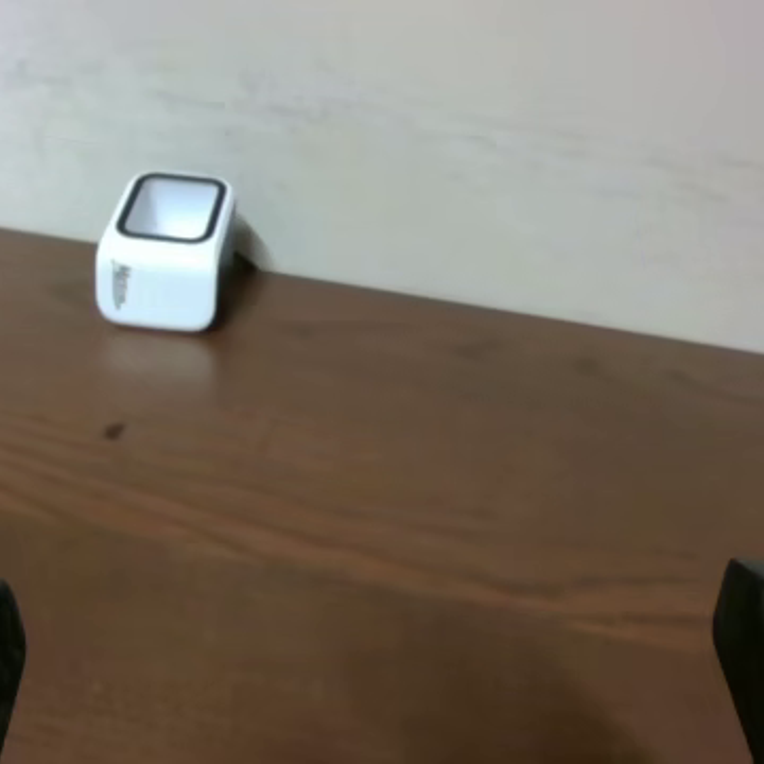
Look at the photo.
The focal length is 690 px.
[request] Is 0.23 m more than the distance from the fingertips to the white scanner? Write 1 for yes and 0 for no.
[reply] 0
